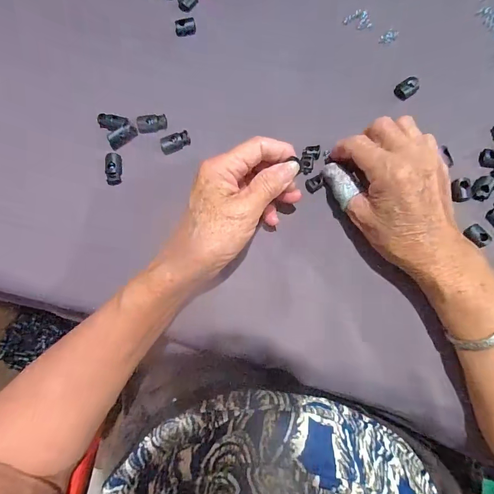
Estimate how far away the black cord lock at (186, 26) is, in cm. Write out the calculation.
Opposite edges: (175, 27), (196, 27)
Real span ~ 2.1 cm
Span in pixels = 196 - 175 = 21 px
Focal length ~ 340 px
Distance from the camera = focal length * real span / span in pixels = 340 * 2.1 / 21 = 34.0 cm
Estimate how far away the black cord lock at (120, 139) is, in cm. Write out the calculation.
Opposite edges: (109, 144), (136, 127)
Real span ~ 3.0 cm
Span in pixels = sqrt((136 - 109)**2 + (144 - 127)**2) = 32 px
Distance from the camera = focal length * real span / span in pixels = 340 * 3.0 / 32 = 31.9 cm
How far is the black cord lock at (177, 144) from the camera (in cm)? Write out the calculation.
Opposite edges: (161, 148), (190, 137)
Real span ~ 3.0 cm
Span in pixels = sqrt((190 - 161)**2 + (148 - 137)**2) = 31 px
Distance from the camera = focal length * real span / span in pixels = 340 * 3.0 / 31 = 32.9 cm
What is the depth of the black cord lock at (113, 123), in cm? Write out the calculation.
Opposite edges: (97, 117), (129, 122)
Real span ~ 3.2 cm
Span in pixels = sqrt((129 - 97)**2 + (122 - 117)**2) = 32 px
Distance from the camera = focal length * real span / span in pixels = 340 * 3.2 / 32 = 34.0 cm
